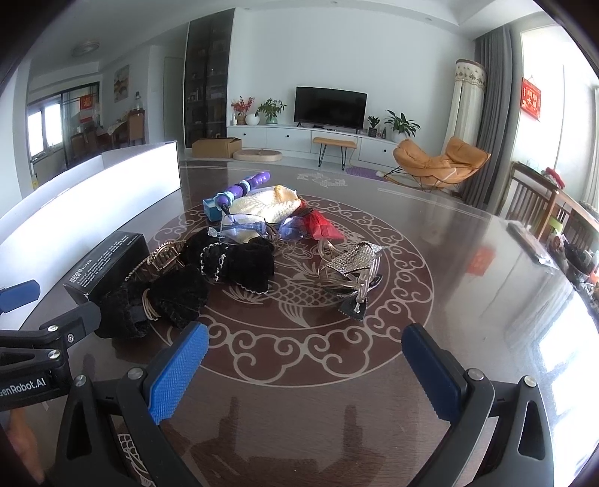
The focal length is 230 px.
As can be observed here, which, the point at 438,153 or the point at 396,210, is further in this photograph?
the point at 438,153

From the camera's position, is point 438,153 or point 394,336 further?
point 438,153

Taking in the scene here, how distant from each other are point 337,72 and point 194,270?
310.8cm

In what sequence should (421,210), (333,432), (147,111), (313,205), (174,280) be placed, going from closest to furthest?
(333,432), (174,280), (313,205), (421,210), (147,111)

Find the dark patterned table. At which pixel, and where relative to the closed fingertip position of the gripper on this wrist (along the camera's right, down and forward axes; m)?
(468,262), offset (0.249, -0.029, 0.156)

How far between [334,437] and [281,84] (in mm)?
3339

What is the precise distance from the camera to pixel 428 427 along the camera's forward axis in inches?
4.49

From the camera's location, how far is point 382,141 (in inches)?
94.32

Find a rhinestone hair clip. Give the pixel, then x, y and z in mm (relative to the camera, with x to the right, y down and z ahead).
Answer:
[354,264], at (40, 6, 177)

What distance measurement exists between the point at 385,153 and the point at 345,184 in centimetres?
243.1

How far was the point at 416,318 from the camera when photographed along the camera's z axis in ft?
0.66

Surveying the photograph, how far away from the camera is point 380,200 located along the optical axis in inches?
17.07

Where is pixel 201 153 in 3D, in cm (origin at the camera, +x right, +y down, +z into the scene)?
(-138.2, -140.5, 267.0)

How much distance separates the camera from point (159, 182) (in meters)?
0.36

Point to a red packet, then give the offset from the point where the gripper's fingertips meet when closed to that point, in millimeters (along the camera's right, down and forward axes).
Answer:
(324, 225), offset (24, -75, 145)

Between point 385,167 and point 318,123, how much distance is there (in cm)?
102.6

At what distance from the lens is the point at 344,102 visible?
235.7 cm

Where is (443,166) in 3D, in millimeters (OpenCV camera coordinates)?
(1102, -712, 1470)

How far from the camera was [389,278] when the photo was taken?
0.806 ft

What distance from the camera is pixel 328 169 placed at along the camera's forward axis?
240.1 centimetres
